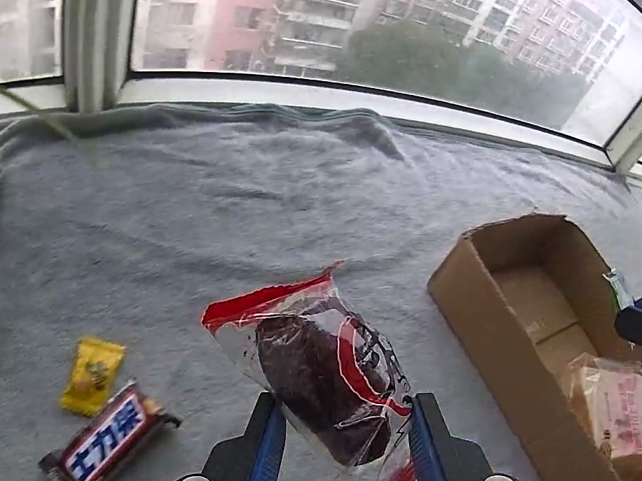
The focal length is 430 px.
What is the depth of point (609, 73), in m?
0.563
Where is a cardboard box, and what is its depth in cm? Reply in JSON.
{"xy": [524, 294], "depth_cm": 37.9}
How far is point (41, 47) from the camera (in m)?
0.288
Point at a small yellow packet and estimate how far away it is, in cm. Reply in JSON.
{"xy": [96, 364], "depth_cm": 21.4}
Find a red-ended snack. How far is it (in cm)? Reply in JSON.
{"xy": [333, 373], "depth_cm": 11.3}
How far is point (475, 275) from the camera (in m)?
0.289
